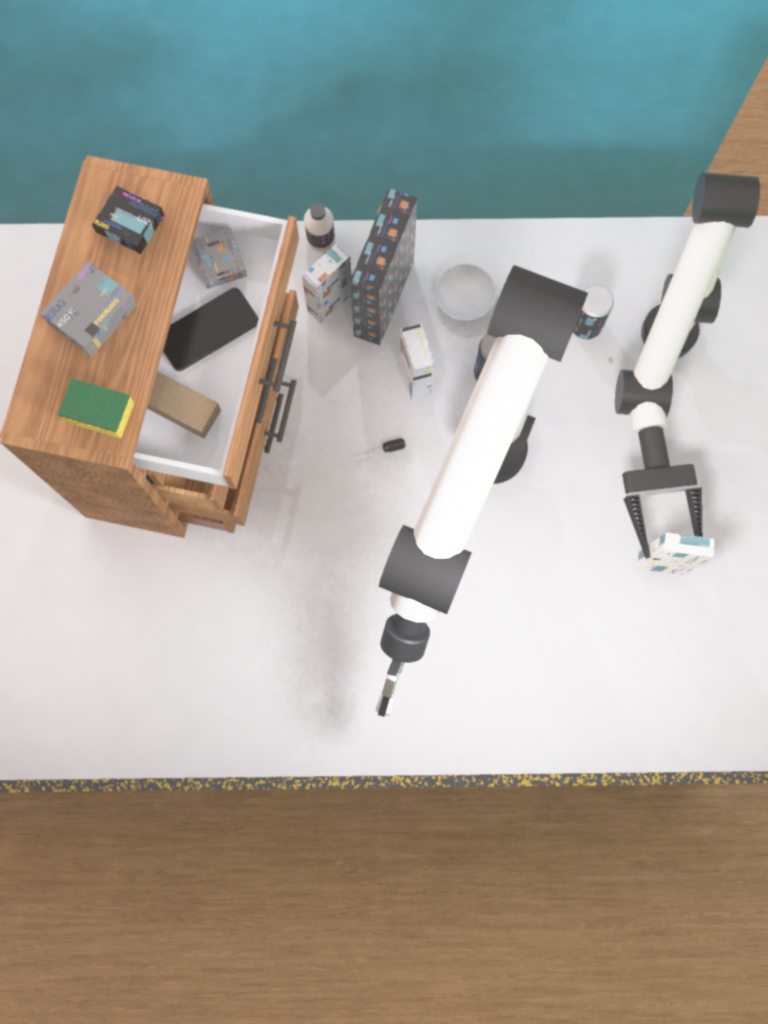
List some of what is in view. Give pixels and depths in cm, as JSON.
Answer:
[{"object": "can", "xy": [594, 312], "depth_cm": 214.6}, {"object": "screwdriver", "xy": [389, 446], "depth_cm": 219.1}]

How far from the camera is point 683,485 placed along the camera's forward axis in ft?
6.792

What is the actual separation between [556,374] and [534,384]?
0.661m

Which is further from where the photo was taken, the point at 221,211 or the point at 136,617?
the point at 136,617

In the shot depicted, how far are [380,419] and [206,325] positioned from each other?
0.498 meters

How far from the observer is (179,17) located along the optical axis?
2.218m

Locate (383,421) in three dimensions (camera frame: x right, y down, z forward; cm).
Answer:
(-0.1, -17.7, 222.4)

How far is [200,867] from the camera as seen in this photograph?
9.623 ft

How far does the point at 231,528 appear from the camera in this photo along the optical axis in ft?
6.944

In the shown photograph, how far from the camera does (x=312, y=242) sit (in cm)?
227.7

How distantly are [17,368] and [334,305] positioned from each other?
2.102ft

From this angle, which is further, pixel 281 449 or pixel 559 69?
pixel 559 69

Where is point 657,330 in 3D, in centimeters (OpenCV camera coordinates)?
(48.9, -32.5, 203.0)

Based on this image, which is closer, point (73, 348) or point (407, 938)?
point (73, 348)

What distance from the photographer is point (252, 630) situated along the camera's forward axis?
213.0 centimetres

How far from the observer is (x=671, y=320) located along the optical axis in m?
2.005

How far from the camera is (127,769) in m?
2.072

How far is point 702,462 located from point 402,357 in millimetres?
617
